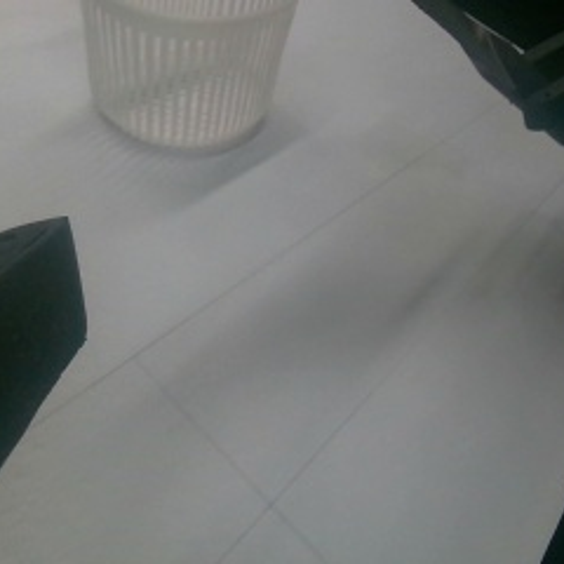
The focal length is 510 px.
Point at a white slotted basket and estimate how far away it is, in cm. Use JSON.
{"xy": [184, 52], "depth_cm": 26.7}
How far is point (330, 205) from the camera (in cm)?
33.8
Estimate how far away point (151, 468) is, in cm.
21.4
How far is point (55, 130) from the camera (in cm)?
31.2
